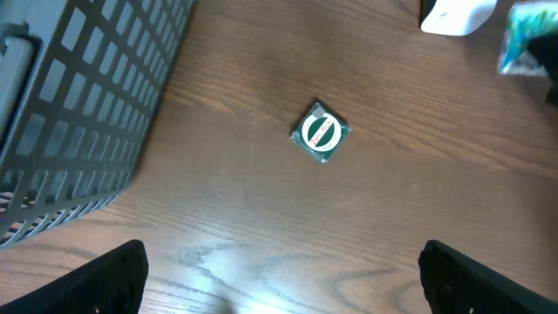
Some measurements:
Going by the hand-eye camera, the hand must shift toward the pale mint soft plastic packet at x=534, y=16 up.
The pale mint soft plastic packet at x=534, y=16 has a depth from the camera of 0.30 m.
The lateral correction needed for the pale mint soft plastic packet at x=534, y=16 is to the right.
